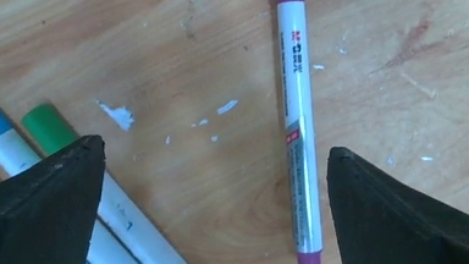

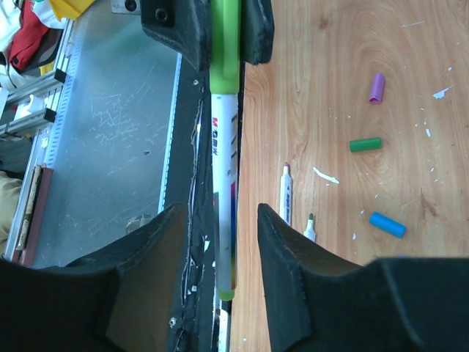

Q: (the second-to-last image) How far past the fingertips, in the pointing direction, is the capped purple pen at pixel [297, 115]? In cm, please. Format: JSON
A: {"result_cm": 2.5}
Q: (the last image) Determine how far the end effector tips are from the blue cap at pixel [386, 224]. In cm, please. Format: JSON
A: {"result_cm": 19.4}
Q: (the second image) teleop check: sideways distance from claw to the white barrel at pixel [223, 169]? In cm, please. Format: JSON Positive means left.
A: {"left_cm": -0.3}
